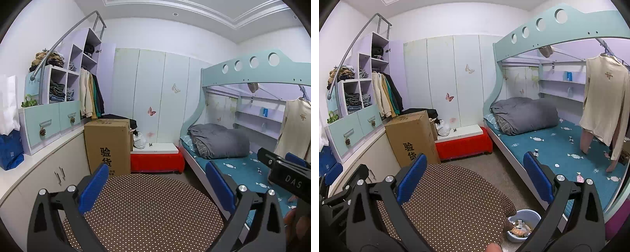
In terms of distance from the camera, does the tall cardboard box @ (x=109, y=147) exceed the low red bench @ (x=157, y=160)? True or false? -> false
How far from point (x=151, y=231) is the low red bench @ (x=157, y=160)? Tell me briefly. -> 1.34 m or so.
What's the camera depth reading for the round table @ (x=151, y=209)? Tell me briefly. -> That's 0.37 m.
Compute the depth of point (x=189, y=122) in camera coordinates. Tell me briefly. -> Its depth is about 1.90 m.
Please give distance of the tall cardboard box @ (x=109, y=147) from point (x=78, y=129). Tell me briefly. -> Somewhere around 0.38 m.
